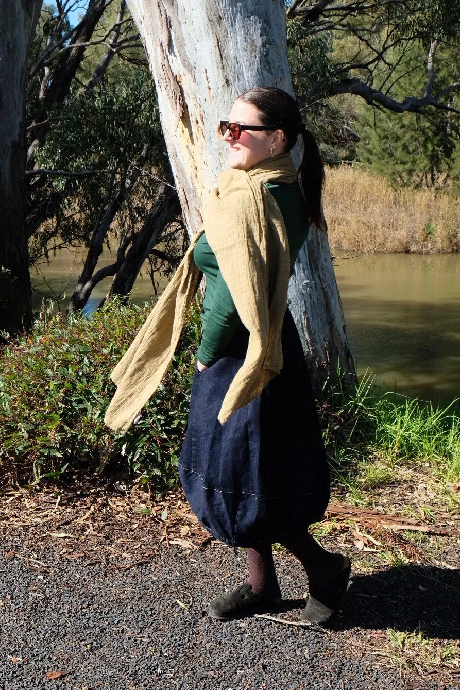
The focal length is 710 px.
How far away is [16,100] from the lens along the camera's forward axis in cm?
888

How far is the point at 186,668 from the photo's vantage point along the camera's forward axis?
8.18ft

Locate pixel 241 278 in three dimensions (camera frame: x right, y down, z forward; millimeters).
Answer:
(35, -205, 2182)

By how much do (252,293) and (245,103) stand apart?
68cm

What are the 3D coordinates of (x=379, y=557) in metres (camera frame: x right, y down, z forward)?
(0.68, 0.96, 3.24)

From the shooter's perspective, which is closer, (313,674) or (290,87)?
(313,674)

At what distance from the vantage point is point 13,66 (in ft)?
28.6

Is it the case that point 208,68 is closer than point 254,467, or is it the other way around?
point 254,467

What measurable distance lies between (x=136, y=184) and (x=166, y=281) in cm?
436

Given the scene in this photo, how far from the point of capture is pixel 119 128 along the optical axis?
29.8 ft

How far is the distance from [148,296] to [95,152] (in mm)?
4524

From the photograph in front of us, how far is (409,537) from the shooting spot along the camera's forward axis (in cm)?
339

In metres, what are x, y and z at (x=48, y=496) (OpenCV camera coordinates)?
(-0.99, 0.82, 3.88)

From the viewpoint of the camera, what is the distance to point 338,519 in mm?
3562

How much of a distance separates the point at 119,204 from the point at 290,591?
789 centimetres

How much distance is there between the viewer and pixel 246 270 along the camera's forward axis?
7.15 ft

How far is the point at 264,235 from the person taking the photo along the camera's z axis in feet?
7.33

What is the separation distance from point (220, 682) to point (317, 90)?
26.5ft

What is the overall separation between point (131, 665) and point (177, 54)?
317 cm

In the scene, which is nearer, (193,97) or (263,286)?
(263,286)

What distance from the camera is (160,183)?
982 centimetres

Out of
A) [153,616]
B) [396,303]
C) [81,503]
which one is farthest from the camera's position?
[396,303]

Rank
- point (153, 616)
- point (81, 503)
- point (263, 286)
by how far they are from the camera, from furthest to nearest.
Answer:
point (81, 503)
point (153, 616)
point (263, 286)
